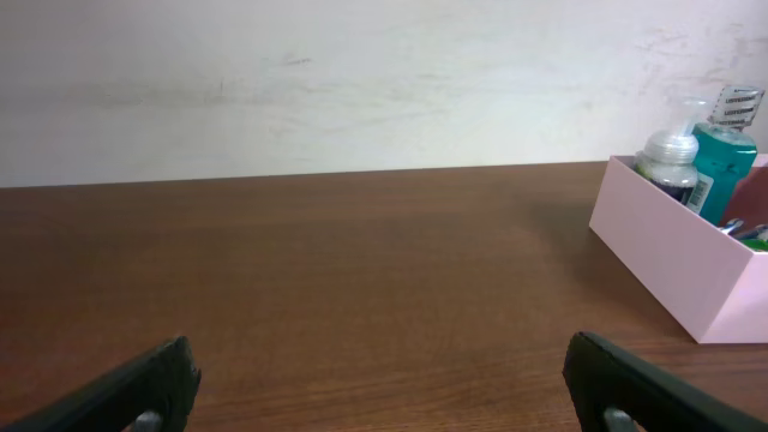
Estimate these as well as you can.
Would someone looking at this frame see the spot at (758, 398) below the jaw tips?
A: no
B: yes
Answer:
B
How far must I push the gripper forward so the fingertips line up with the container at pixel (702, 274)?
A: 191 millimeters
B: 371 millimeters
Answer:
A
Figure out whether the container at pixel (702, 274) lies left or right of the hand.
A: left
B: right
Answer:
B
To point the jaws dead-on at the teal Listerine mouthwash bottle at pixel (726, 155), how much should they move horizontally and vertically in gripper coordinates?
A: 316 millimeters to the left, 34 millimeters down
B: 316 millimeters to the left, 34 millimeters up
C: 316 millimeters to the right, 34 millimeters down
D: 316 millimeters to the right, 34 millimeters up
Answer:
C
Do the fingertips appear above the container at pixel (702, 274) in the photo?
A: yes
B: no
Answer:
B
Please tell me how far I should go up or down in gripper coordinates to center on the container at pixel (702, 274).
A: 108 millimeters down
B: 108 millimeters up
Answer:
A
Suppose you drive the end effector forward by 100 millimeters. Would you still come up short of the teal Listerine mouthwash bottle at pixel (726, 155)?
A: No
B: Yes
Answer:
B
